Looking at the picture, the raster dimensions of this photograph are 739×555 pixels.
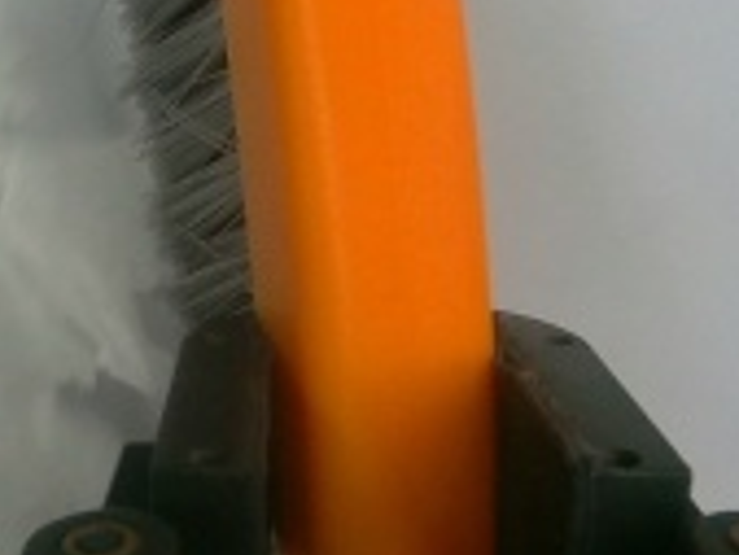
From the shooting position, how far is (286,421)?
9.3cm

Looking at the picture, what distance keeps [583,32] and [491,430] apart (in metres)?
0.151

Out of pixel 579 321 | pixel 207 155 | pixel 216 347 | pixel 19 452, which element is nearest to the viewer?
pixel 216 347

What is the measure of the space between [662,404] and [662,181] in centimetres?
5.0

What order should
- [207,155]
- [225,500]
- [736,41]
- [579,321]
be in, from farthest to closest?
[736,41], [579,321], [207,155], [225,500]

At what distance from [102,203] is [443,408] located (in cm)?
11.3

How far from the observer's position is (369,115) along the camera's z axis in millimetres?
89

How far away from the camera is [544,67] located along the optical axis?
218mm

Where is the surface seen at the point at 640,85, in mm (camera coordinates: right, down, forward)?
(60, -43, 223)

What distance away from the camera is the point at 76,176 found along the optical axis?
183 mm

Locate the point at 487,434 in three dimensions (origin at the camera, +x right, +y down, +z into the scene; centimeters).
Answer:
(1.1, 1.5, 9.3)

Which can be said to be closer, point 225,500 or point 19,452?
point 225,500

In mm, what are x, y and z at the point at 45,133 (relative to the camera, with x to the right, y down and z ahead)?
(-64, -28, 184)

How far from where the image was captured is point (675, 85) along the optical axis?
0.740 ft

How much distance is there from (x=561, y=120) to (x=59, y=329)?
0.117 m

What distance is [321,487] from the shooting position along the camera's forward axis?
0.090m

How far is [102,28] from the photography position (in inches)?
7.54

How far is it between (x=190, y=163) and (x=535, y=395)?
6.6 cm

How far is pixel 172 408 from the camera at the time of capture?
8.2 centimetres

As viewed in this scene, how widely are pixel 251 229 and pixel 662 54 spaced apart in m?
0.158

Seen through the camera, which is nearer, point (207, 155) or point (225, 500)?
point (225, 500)

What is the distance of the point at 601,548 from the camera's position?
7.5cm

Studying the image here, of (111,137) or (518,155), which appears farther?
(518,155)
